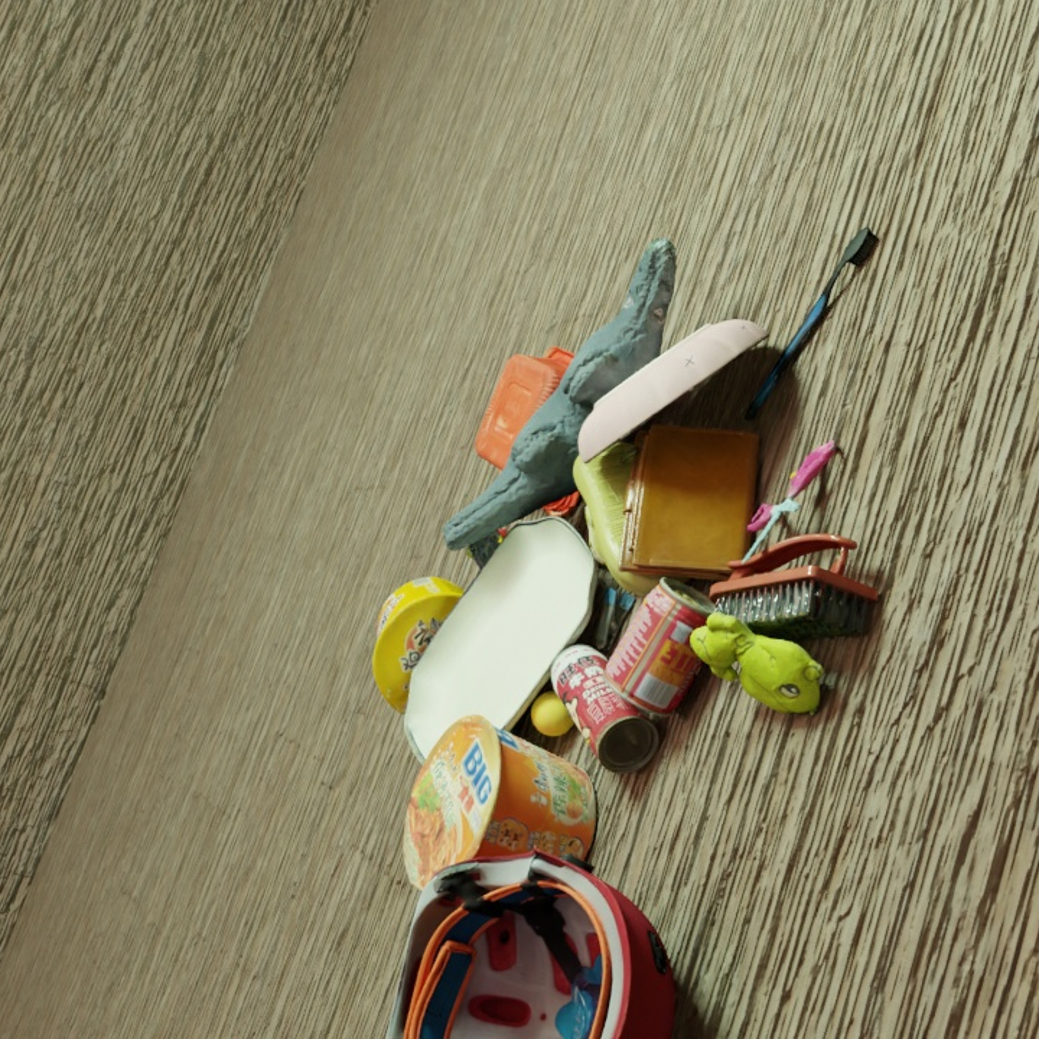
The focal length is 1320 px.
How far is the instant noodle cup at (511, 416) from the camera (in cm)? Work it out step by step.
Opposite edges: (552, 346), (558, 517)
Actual size across the view ≈ 18.0 cm
Size in the image = √((558 − 552)² + (517 − 346)²) = 171 px
Distance = focal length × actual size / size in the image = 1320 × 18.0 / 171 = 138.9 cm
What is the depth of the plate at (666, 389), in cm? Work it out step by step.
Opposite edges: (577, 445), (751, 321)
Actual size across the view ≈ 18.3 cm
Size in the image = √((751 − 577)² + (445 − 321)²) = 214 px
Distance = focal length × actual size / size in the image = 1320 × 18.3 / 214 = 112.9 cm
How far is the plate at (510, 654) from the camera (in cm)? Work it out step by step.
Opposite edges: (579, 533), (418, 756)
Actual size across the view ≈ 25.7 cm
Size in the image = √((579 − 418)² + (756 − 533)²) = 275 px
Distance = focal length × actual size / size in the image = 1320 × 25.7 / 275 = 123.4 cm
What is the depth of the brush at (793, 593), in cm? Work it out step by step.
Opposite edges: (715, 606), (878, 590)
Actual size across the view ≈ 11.9 cm
Size in the image = √((878 − 715)² + (606 − 590)²) = 164 px
Distance = focal length × actual size / size in the image = 1320 × 11.9 / 164 = 95.8 cm
